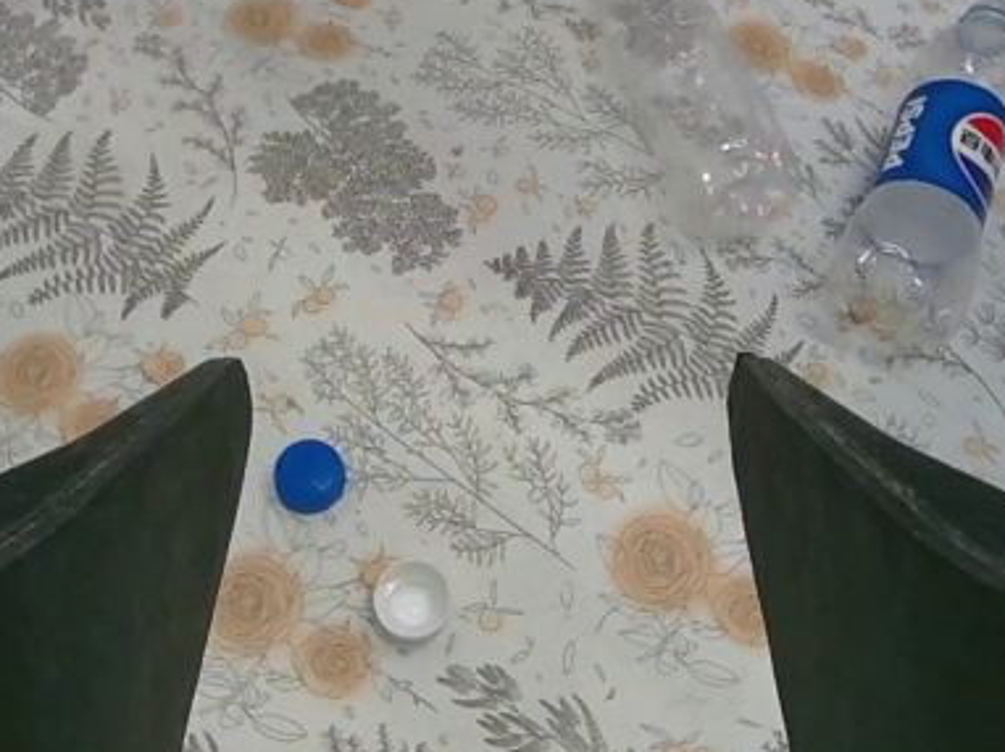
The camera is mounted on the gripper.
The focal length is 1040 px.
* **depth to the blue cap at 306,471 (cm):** 43.9
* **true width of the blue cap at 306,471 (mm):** 30
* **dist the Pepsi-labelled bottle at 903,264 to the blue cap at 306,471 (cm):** 30.2
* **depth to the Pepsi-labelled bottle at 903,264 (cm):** 50.8
